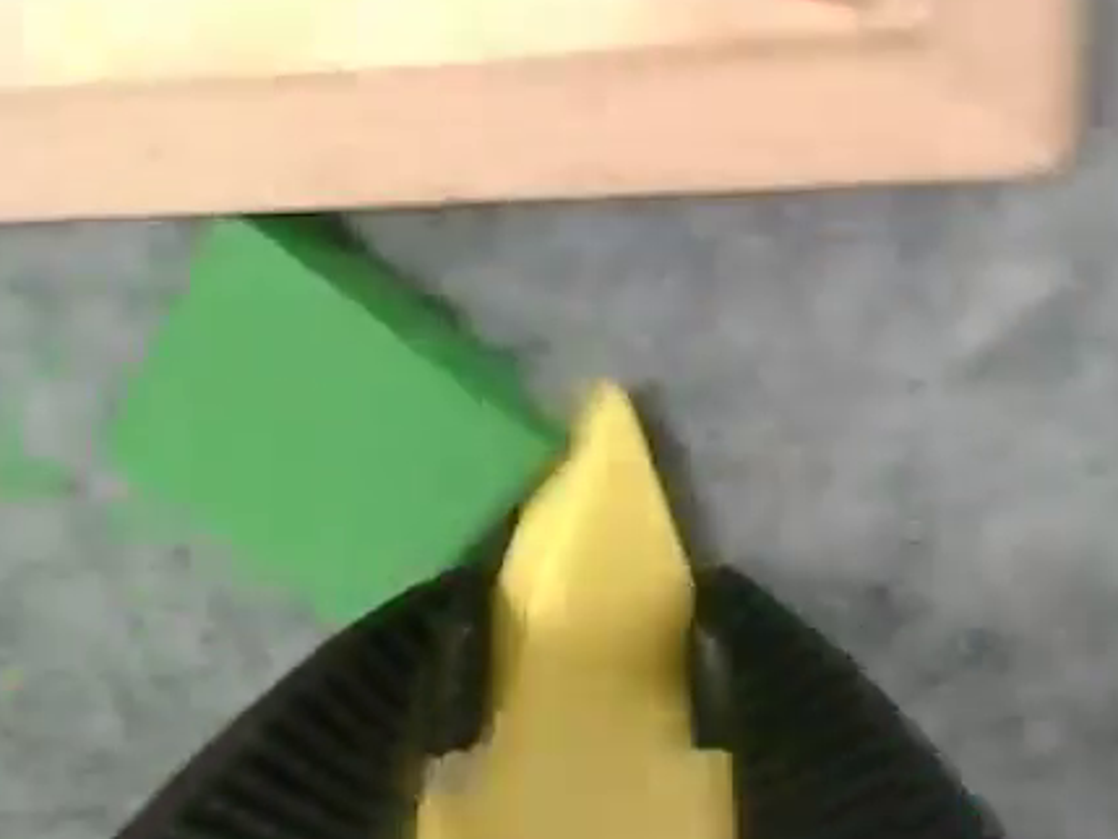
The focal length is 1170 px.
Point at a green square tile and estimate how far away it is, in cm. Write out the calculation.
Pixel: (308, 449)
Edges: (159, 328), (484, 527)
Size in the image = √((484 − 159)² + (527 − 328)²) = 381 px
Actual size ≈ 3.7 cm
Distance from the camera = focal length × actual size ÷ size in the image = 1170 × 3.7 ÷ 381 = 11.4 cm
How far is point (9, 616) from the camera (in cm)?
14.8
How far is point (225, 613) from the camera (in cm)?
14.1
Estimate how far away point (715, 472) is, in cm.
12.0
